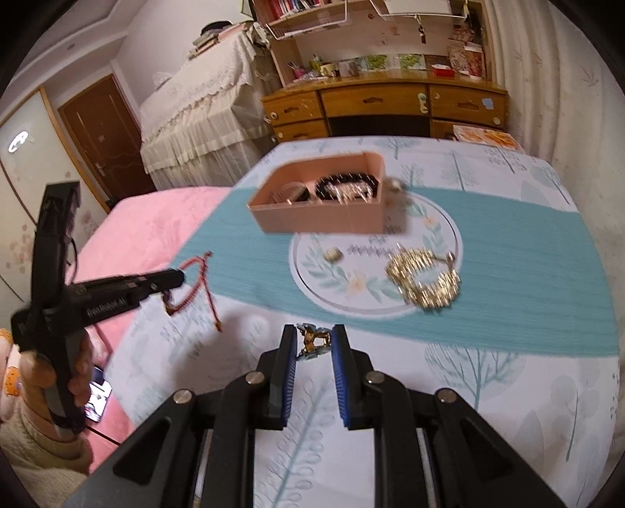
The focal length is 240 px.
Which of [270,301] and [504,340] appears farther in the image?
[270,301]

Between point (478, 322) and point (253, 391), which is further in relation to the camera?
point (478, 322)

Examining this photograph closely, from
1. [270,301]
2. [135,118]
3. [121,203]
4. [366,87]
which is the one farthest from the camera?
[135,118]

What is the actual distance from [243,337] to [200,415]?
177 millimetres

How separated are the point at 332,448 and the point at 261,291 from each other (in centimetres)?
18.1

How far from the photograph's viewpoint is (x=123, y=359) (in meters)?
0.257

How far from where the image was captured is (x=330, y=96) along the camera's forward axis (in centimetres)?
88.8

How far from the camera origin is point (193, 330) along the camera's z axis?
257 millimetres

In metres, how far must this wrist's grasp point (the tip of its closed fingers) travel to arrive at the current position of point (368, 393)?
0.058

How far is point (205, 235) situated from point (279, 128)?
3.386 ft

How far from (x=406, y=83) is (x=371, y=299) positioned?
969 mm

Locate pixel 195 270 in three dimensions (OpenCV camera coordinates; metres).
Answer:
(-0.178, 0.002, 0.329)

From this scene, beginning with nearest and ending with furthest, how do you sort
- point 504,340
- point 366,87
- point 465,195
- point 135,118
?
point 504,340, point 465,195, point 366,87, point 135,118

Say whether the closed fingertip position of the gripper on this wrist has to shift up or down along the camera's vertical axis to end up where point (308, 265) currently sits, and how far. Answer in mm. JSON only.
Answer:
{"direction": "up", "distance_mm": 40}

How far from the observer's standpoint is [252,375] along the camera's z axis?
0.079 m

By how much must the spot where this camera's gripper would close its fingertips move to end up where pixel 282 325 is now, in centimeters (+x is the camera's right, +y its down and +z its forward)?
(-3.2, 1.9, 10.1)

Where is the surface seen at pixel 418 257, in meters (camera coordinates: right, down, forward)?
(0.109, -0.012, 0.231)

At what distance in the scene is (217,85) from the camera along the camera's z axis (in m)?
1.022

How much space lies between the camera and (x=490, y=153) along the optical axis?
32.9cm

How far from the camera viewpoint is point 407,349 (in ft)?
0.596

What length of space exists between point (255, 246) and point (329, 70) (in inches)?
53.89

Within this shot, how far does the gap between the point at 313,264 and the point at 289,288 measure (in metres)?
0.040

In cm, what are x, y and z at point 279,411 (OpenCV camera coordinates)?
(-1.1, 4.6, 6.7)

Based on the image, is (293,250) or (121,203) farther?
(121,203)

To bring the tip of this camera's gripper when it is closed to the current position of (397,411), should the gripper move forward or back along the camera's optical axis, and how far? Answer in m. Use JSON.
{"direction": "back", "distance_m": 0.069}

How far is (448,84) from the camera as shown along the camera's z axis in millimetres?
613

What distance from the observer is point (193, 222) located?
700 millimetres
